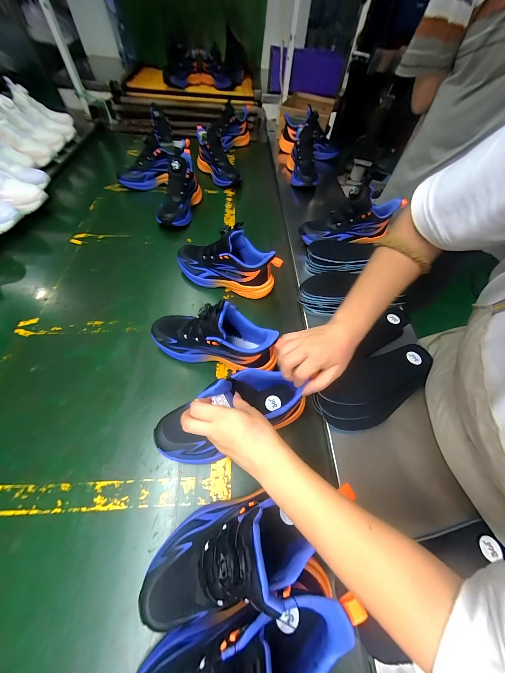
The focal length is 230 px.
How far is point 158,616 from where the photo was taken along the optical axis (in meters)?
0.24

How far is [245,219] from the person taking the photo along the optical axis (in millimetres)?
757

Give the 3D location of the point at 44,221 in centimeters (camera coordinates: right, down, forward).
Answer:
(-66.7, -37.0, 72.2)

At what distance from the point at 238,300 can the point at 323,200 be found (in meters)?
1.01

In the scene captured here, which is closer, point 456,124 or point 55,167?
point 456,124

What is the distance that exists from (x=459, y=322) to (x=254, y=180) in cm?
85.7

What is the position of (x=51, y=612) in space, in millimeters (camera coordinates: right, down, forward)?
(-246, 339, 276)

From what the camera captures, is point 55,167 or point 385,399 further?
point 55,167

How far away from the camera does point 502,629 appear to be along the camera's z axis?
0.462 ft

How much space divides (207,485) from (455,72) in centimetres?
107.5

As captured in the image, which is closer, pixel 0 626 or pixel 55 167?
pixel 0 626

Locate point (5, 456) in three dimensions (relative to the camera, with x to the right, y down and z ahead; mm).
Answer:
(-394, 192, 359)

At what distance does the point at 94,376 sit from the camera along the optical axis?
0.44 m

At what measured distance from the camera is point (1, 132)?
782mm

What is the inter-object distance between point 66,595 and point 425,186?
65.0 centimetres

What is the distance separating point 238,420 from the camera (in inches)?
9.73

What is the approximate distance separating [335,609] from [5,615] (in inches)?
15.39

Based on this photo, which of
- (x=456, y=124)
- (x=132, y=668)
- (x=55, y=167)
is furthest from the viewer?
(x=55, y=167)

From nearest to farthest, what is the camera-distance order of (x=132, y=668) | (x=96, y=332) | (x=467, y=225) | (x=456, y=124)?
(x=467, y=225), (x=132, y=668), (x=96, y=332), (x=456, y=124)

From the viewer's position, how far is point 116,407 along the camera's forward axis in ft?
1.34

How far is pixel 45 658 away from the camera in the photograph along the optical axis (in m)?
0.26

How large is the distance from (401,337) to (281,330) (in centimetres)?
26.1

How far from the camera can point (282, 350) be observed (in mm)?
318
